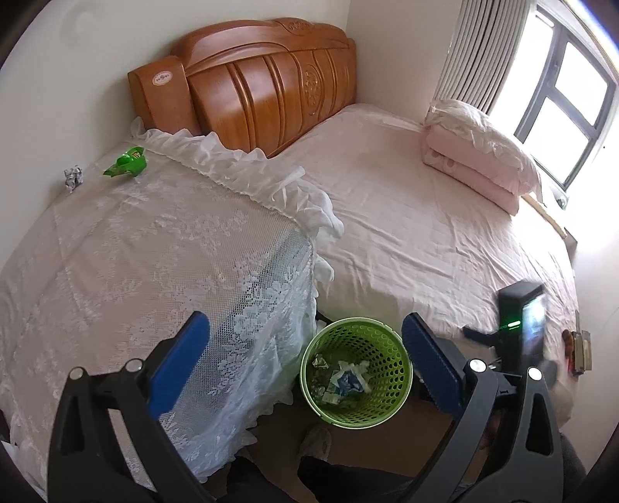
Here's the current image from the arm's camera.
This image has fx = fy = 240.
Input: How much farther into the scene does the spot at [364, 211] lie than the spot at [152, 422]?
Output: About 76.0 centimeters.
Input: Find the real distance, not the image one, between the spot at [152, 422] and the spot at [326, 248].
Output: About 65.9 centimeters.
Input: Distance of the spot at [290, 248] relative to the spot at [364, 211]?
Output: About 55.5 centimeters.
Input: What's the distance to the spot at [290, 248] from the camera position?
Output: About 31.4 centimeters.
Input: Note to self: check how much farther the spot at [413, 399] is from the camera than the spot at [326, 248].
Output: About 18.5 centimeters.
